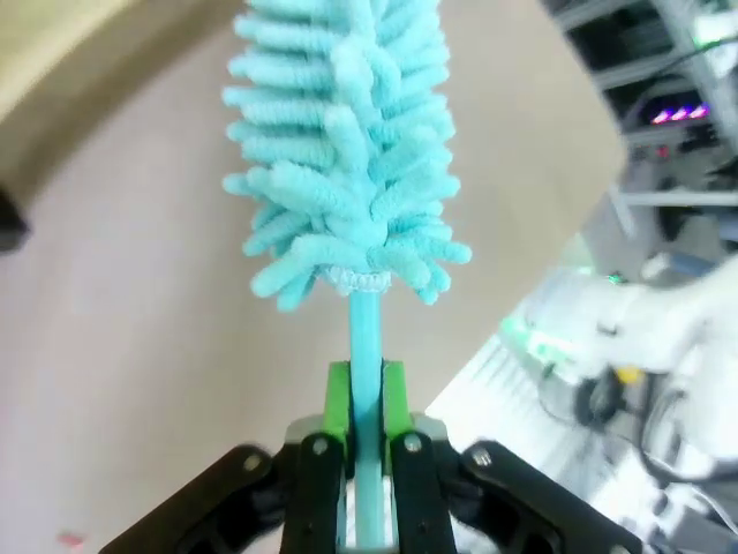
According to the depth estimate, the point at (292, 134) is 11 cm from the camera.
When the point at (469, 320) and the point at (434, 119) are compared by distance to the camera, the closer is the point at (434, 119).
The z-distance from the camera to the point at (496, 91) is 41 cm.
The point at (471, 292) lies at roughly 43 cm from the camera.
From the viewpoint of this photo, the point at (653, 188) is 180 cm away.
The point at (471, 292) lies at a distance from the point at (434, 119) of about 32 cm.
